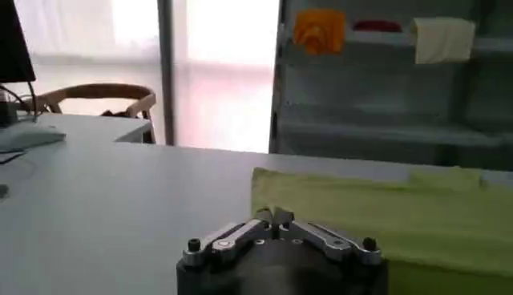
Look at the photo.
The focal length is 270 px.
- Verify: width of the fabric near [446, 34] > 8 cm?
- Yes.
